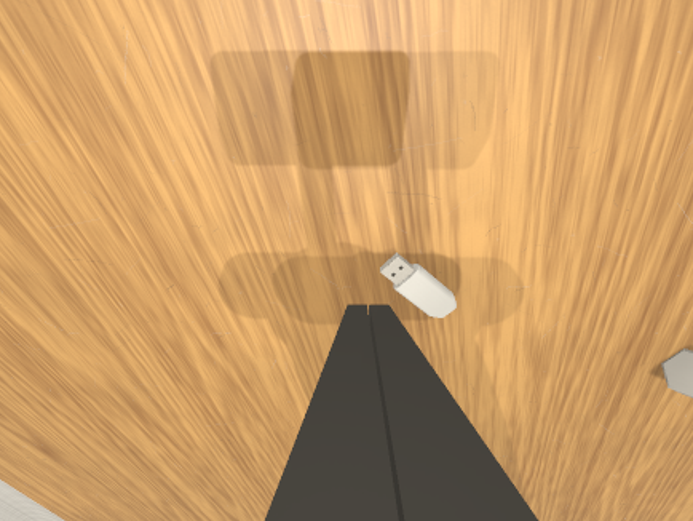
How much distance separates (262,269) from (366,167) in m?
0.073

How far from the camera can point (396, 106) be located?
12.3 cm

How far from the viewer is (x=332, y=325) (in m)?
0.180

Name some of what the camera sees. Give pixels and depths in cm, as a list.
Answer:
- USB stick (419, 286): 15.5 cm

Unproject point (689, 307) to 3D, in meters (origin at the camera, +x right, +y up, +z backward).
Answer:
(0.185, -0.026, -0.173)

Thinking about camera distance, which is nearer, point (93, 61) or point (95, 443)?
point (93, 61)

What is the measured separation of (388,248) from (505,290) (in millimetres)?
68

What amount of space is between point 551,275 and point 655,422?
6.68 inches

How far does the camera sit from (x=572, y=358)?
19.3 centimetres

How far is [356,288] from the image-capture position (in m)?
0.167

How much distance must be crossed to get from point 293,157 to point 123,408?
0.226 metres

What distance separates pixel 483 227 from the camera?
14.9 cm

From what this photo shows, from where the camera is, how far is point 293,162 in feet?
0.437

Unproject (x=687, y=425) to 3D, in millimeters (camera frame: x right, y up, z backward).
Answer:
(244, -119, -228)

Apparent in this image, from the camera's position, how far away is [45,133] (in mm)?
126

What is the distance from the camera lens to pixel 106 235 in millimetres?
150

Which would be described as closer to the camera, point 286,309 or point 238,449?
point 286,309
